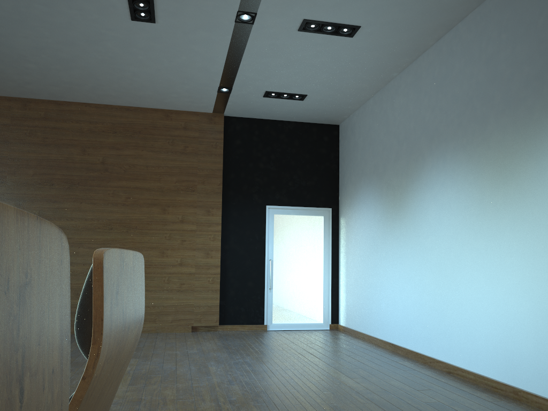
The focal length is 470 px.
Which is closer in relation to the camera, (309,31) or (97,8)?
(97,8)

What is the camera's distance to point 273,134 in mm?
8449

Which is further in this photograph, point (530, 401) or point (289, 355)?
point (289, 355)

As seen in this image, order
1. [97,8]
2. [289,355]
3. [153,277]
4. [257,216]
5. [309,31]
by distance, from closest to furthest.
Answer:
1. [97,8]
2. [309,31]
3. [289,355]
4. [153,277]
5. [257,216]

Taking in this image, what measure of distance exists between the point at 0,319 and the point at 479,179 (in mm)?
4904

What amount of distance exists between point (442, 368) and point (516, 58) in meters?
3.16

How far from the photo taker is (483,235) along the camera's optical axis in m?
4.55

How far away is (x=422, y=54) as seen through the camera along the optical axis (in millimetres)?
5803

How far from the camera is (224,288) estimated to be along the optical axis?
805 centimetres

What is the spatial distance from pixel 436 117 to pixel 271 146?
3.55 metres

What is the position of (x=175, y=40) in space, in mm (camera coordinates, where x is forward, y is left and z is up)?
(5556, 1157, 2186)

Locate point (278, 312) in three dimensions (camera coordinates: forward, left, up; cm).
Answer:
(824, -8, -147)

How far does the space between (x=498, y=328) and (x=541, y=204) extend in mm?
1201

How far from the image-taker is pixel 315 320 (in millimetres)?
8365

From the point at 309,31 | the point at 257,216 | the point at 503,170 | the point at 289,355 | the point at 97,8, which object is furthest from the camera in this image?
the point at 257,216

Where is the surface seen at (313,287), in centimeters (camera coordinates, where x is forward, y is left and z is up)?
(840, -71, -106)

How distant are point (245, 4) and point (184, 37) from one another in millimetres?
1040

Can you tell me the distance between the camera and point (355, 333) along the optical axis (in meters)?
7.58

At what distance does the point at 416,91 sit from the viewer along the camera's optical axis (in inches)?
233

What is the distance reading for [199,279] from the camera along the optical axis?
25.9 feet

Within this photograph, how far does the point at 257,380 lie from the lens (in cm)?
455

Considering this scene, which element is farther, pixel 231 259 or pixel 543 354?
pixel 231 259

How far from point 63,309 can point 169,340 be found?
6.88m
